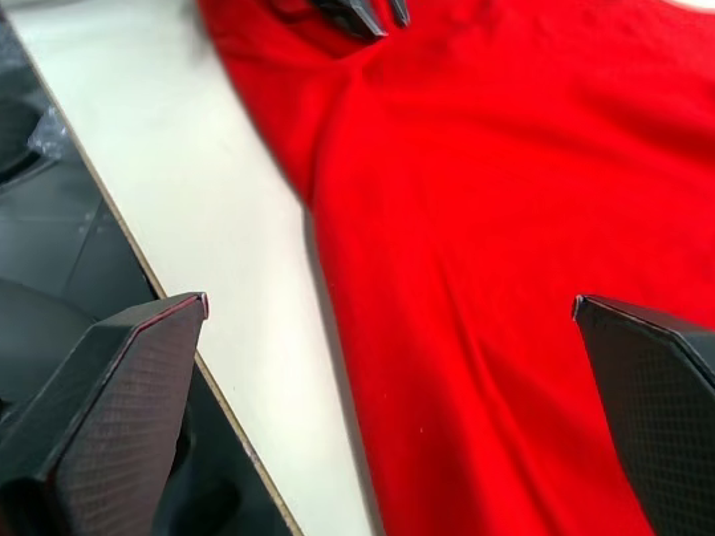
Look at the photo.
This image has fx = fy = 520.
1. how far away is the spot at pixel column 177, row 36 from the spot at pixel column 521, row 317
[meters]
0.251 metres.
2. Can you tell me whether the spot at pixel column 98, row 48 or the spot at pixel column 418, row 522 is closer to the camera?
The spot at pixel column 418, row 522.
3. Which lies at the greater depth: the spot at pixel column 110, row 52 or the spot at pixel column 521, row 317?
The spot at pixel column 110, row 52.
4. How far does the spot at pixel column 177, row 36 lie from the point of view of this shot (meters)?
0.301 metres.
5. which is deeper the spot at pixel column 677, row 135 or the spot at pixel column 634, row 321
The spot at pixel column 677, row 135.
